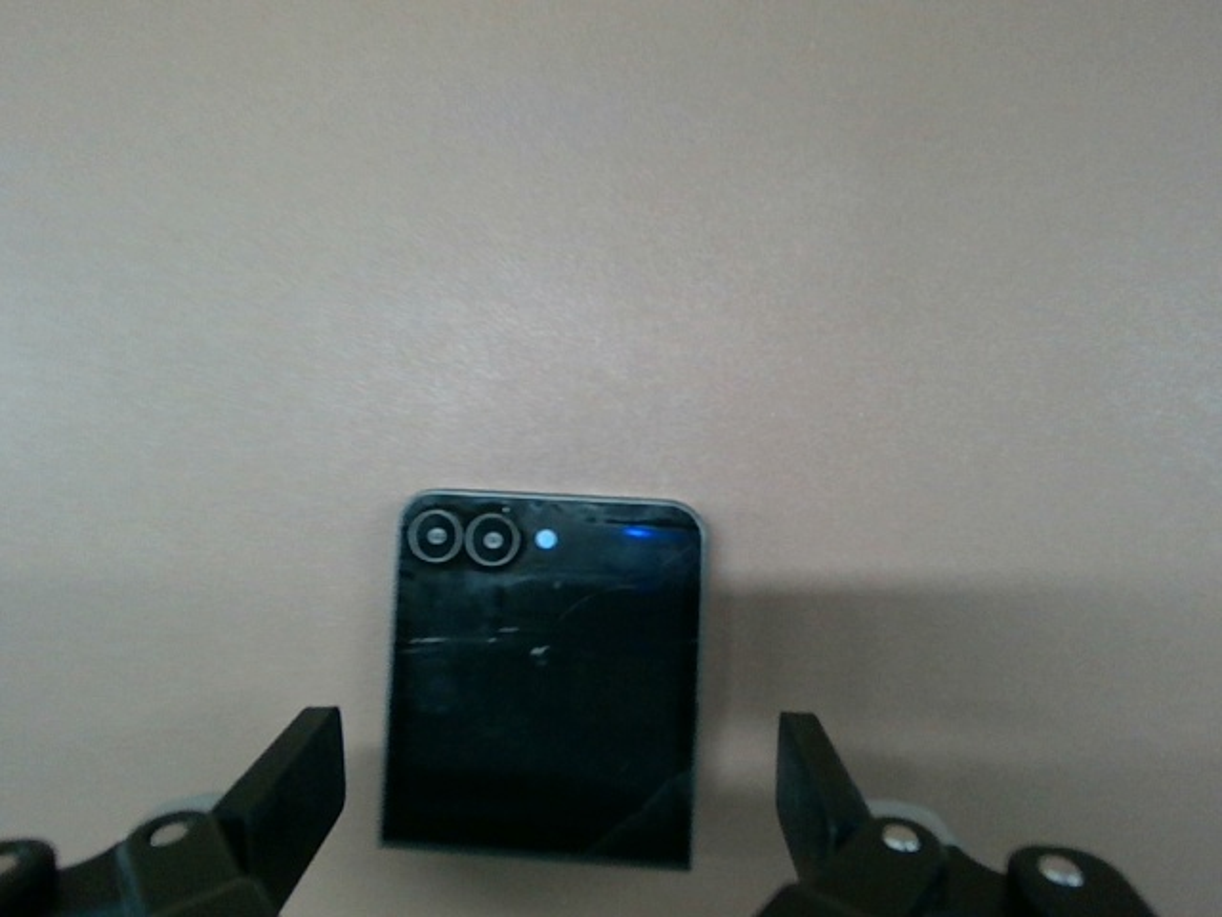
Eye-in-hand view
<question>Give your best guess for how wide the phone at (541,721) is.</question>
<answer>7.1 centimeters</answer>
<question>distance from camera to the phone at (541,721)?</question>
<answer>17.1 centimeters</answer>
